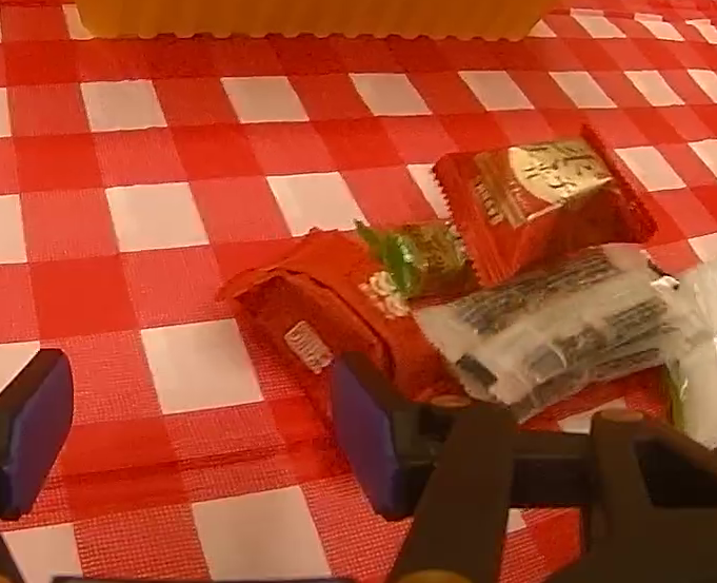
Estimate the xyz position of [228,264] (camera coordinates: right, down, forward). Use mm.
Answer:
(-38, -8, 230)

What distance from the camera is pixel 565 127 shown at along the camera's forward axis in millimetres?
333

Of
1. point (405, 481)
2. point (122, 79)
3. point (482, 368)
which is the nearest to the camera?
point (405, 481)

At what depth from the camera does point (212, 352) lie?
0.21m

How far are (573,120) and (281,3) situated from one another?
0.460 feet

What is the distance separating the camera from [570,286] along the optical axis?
0.750 ft

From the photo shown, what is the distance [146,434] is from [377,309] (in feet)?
0.21

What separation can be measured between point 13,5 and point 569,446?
283mm

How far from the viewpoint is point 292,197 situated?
256mm

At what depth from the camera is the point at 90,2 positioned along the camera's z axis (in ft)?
0.87

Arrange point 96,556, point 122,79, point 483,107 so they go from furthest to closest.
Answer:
point 483,107 > point 122,79 > point 96,556

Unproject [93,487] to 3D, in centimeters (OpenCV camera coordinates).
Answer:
(-6.0, 4.7, 17.2)

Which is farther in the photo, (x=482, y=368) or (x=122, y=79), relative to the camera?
(x=122, y=79)

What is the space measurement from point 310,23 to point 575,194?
0.14 meters

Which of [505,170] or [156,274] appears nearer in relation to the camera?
[156,274]

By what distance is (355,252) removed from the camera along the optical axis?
0.21 metres

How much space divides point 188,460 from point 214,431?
0.036 ft

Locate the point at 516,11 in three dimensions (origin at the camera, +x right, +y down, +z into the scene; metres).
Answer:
(0.077, -0.126, 0.344)

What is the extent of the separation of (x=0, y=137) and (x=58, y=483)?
0.13 metres

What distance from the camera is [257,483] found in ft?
0.61

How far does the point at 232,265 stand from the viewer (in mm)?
230

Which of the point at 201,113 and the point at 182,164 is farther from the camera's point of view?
the point at 201,113

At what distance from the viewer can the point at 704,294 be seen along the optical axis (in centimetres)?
23.2
